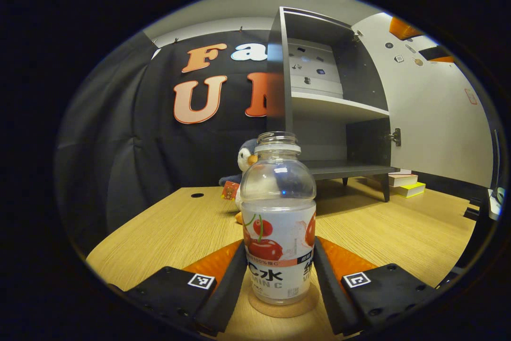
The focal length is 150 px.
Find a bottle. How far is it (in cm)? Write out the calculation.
Pixel: (277, 188)
Endpoints: (242, 218), (315, 218)
Size in pixels = 315 - 242 = 73 px
Real size ≈ 5.4 cm
Depth = focal length · real size / size in pixels = 150 · 5.4 / 73 = 11.1 cm
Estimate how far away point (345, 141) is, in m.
0.605
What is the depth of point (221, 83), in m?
0.622
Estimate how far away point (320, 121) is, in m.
0.550
